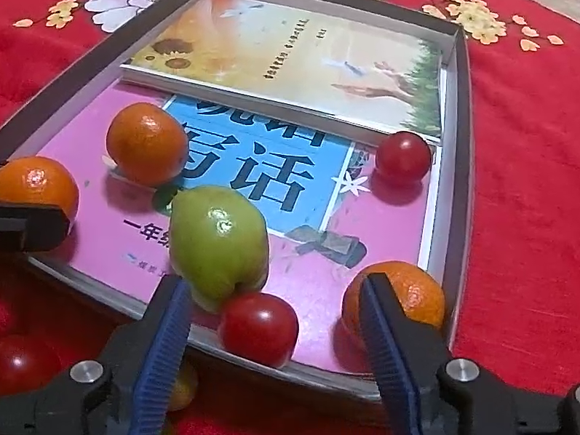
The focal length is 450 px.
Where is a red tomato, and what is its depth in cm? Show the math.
Pixel: (257, 331)
Edges: (221, 314), (297, 339)
Size in pixels = sqrt((297 - 221)^2 + (339 - 314)^2) = 80 px
True size: about 2.8 cm
Distance = focal length * true size / size in pixels = 450 * 2.8 / 80 = 15.8 cm
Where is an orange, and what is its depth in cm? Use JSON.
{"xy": [34, 188], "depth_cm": 16.4}
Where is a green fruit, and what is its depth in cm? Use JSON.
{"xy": [217, 241], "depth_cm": 15.7}
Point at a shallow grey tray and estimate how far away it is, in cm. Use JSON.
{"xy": [463, 126], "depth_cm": 24.4}
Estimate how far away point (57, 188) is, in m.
0.170
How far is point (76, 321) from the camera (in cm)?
16.6
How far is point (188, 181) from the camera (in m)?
0.222
